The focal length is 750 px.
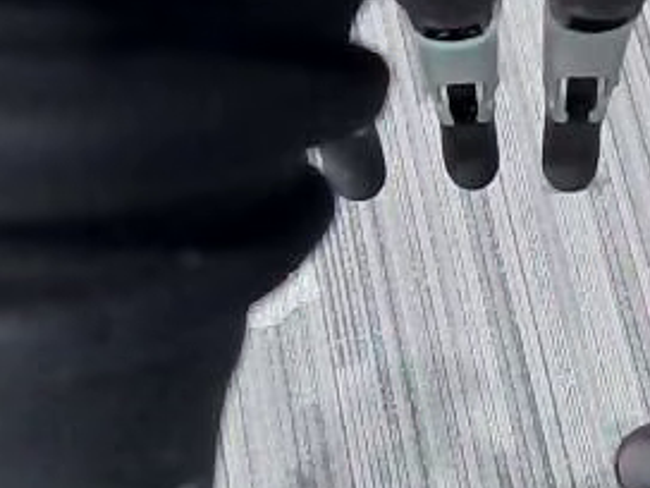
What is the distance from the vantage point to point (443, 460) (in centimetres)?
60.0

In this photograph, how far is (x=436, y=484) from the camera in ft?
1.964

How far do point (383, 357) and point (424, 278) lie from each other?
0.243 feet

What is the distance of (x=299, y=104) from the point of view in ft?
0.224

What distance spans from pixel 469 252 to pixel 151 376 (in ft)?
1.868

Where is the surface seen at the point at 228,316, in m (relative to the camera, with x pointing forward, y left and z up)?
(0.075, 0.009, -0.007)

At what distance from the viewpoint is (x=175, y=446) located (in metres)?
0.081

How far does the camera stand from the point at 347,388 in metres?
0.637

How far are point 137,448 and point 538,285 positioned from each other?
55.8 cm

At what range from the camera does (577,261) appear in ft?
1.949

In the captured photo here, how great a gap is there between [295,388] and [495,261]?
20.0 cm

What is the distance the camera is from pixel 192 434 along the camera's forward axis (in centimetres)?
8.3

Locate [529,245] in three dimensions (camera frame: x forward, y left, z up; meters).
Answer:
(0.608, -0.169, -0.001)

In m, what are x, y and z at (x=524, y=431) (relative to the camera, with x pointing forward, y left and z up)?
(0.584, -0.158, -0.150)

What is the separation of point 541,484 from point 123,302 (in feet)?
1.865

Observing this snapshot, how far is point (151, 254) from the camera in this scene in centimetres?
6.6

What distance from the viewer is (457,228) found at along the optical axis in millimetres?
632

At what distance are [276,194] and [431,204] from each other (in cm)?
57.8
